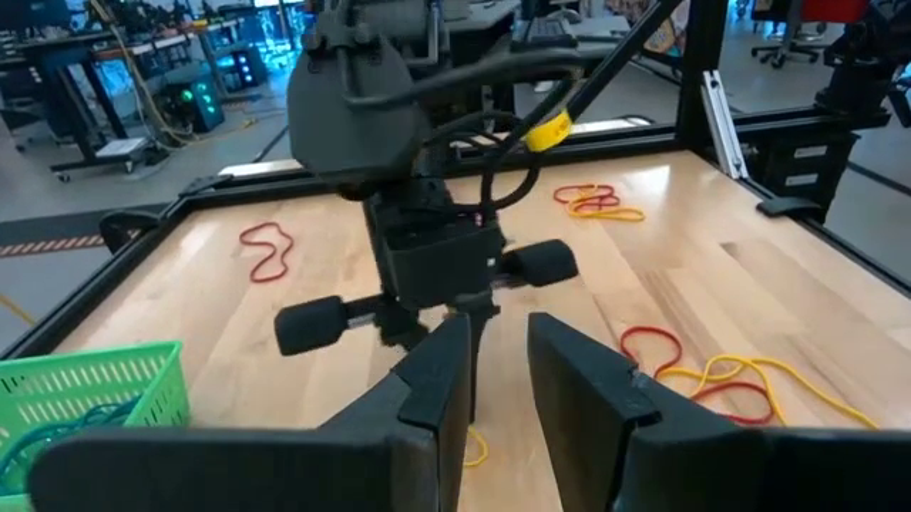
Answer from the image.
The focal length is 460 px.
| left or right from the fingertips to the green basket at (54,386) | left |
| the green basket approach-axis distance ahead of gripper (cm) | 18 |
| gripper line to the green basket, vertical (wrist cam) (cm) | down by 14 |
